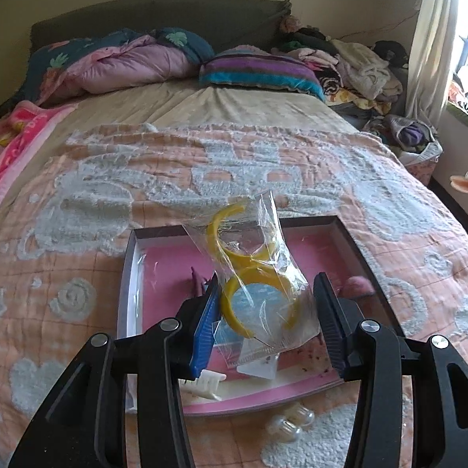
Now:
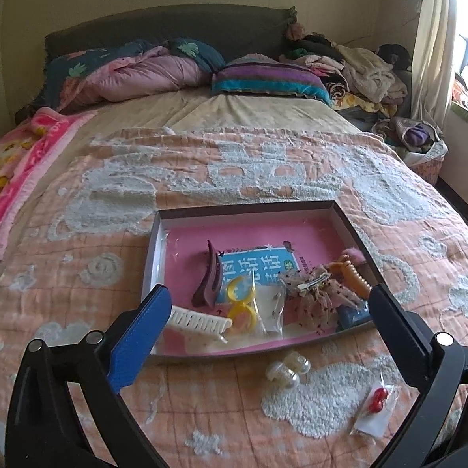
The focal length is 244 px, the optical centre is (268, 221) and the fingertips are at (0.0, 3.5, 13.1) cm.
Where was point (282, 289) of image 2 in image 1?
[280, 325]
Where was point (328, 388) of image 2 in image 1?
[332, 432]
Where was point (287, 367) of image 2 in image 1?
[289, 422]
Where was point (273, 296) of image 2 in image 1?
[270, 334]
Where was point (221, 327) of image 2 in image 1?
[215, 386]
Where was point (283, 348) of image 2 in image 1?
[285, 401]
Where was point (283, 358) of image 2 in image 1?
[284, 411]
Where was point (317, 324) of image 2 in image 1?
[322, 368]
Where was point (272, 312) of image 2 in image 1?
[271, 355]
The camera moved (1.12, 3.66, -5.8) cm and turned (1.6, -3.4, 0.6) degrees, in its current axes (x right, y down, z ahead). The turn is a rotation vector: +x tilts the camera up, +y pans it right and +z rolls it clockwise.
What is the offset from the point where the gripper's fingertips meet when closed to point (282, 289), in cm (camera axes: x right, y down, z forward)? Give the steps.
Same point in image 1: (280, 325)
Lens distortion: too large to triangulate
Depth ≈ 29.9 cm
Right of the camera ≈ 1.8 cm
Down from the camera ≈ 8.6 cm
Offset = (right, down, depth) - fingertips = (1.8, 8.6, 29.9) - (0.0, 3.5, 13.1) = (1.8, 5.1, 16.8) cm
Between the fingers? no
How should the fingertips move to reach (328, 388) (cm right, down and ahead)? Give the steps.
Same point in image 1: (332, 432)
Lens distortion: too large to triangulate
Depth ≈ 22.4 cm
Right of the camera ≈ 6.9 cm
Down from the camera ≈ 19.1 cm
Offset = (right, down, depth) - fingertips = (6.9, 19.1, 22.4) - (0.0, 3.5, 13.1) = (6.9, 15.6, 9.3) cm
Between the fingers? no
